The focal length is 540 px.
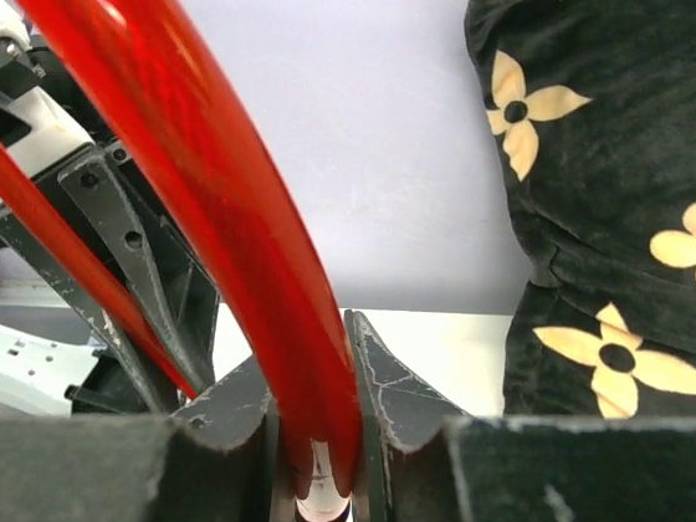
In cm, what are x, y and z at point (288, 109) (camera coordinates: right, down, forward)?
(-7.4, -18.8, 66.7)

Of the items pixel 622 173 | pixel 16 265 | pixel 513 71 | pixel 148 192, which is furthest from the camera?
pixel 16 265

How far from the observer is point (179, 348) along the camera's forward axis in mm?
235

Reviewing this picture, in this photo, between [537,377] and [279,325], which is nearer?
[279,325]

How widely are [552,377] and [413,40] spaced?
420mm

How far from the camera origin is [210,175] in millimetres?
67

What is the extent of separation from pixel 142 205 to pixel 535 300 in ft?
1.697

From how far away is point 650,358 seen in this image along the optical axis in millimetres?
564

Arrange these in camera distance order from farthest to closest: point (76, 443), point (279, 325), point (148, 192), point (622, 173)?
point (622, 173)
point (148, 192)
point (279, 325)
point (76, 443)

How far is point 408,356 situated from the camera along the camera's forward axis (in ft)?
2.428

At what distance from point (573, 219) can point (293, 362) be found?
23.73 inches

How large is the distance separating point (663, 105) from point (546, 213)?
0.535ft

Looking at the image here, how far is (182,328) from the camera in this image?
0.803 ft

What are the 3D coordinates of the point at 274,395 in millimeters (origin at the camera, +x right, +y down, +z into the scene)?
(-12, 21, 84)

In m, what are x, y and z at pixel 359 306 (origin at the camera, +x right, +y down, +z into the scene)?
(0.018, 0.072, 0.861)

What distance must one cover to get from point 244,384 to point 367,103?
2.036 feet

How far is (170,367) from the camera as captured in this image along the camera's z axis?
0.787 ft

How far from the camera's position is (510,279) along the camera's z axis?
2.796ft

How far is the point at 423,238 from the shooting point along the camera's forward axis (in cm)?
79.6

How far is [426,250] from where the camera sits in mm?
808

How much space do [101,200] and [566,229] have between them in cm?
53.3

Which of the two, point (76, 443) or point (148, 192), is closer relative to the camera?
point (76, 443)

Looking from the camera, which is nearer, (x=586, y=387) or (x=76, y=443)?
(x=76, y=443)
